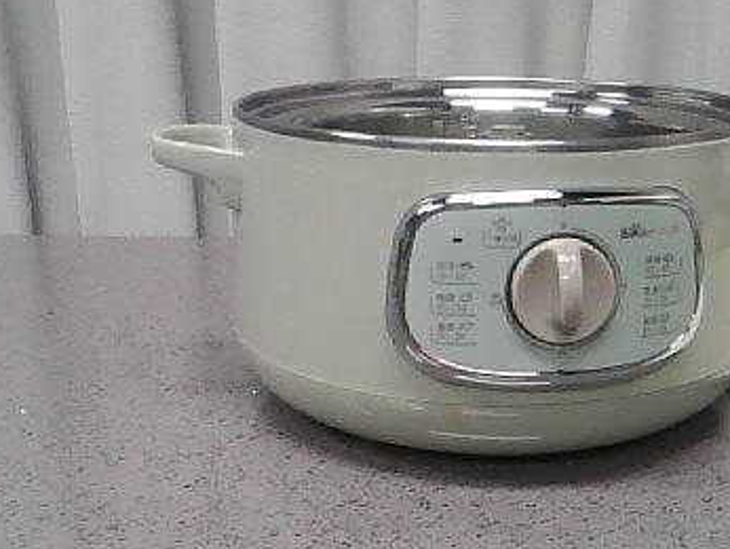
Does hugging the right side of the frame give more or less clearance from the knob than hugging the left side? less
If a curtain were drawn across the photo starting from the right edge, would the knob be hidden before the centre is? yes
